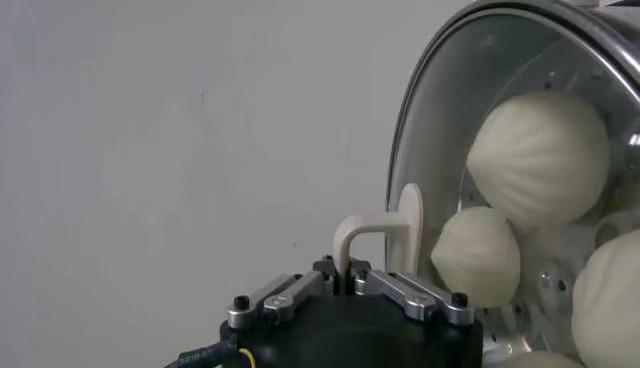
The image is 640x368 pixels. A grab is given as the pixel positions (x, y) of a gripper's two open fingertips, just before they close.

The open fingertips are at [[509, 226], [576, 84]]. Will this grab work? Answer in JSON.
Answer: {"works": true}

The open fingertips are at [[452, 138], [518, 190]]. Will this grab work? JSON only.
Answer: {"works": false, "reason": "finger_hits_object"}

